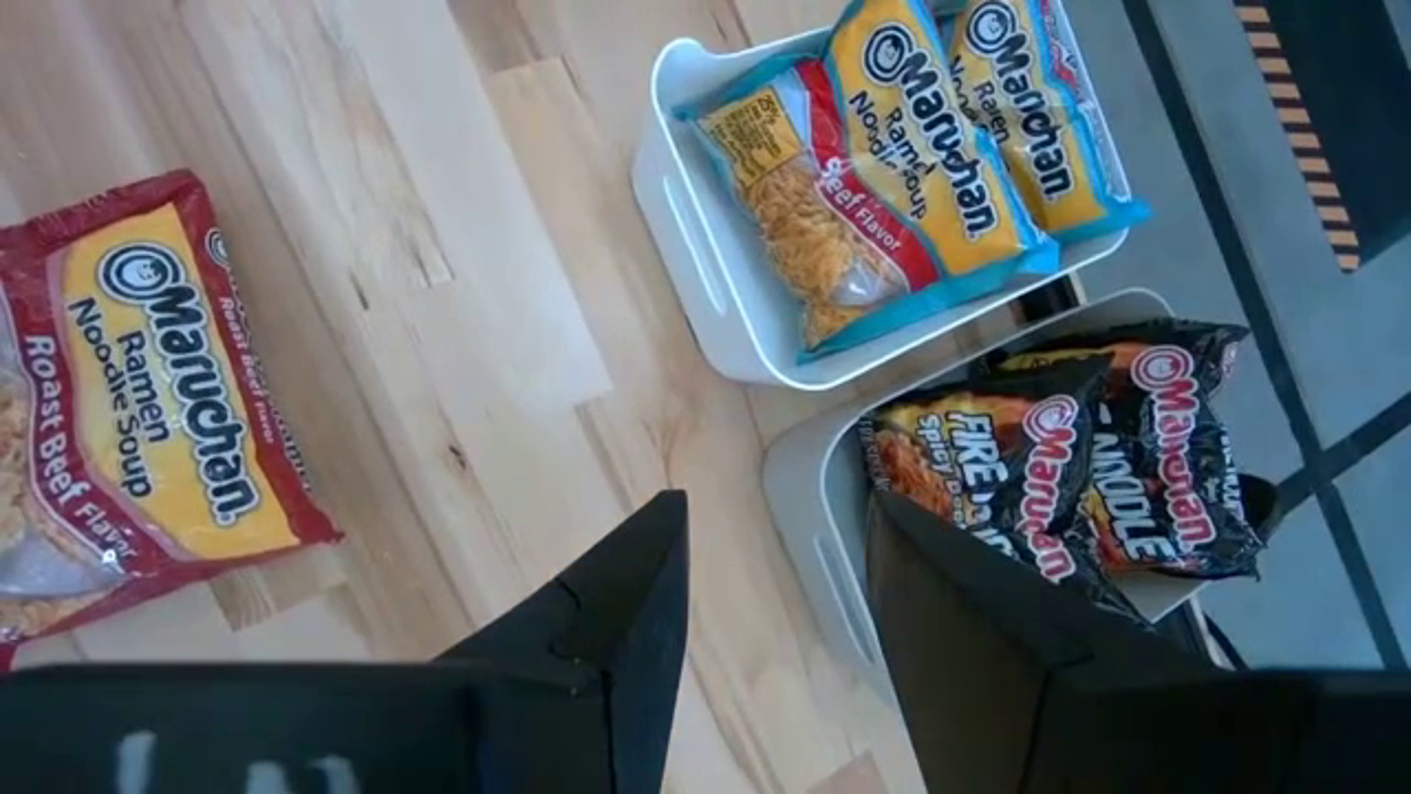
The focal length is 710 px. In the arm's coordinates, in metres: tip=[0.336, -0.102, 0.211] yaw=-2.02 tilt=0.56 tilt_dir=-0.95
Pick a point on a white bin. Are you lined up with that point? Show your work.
White bin: at (816, 475)
Spot straight below the gripper: (597, 501)
Offset right in the image ≈ 0.074 m
Offset up in the image ≈ 0.011 m
Image right, in the arm's axes = (cos(yaw), sin(yaw)) = (cos(-2.02), sin(-2.02)) = (-0.434, -0.901)
Image up, in the arm's axes = (-sin(yaw), cos(yaw)) = (0.901, -0.434)
Move = offset right × image right + offset up × image up = 0.074 × (-0.434, -0.901) + 0.011 × (0.901, -0.434) = (-0.022, -0.071) m
Target = tip + move = (0.336, -0.102) + (-0.022, -0.071) = (0.314, -0.173) m
Distance to move = √((-0.022)² + (-0.071)²) = 0.074 m
Lined up (within 0.02 m)? 0.074 ≥ 0.02, so no
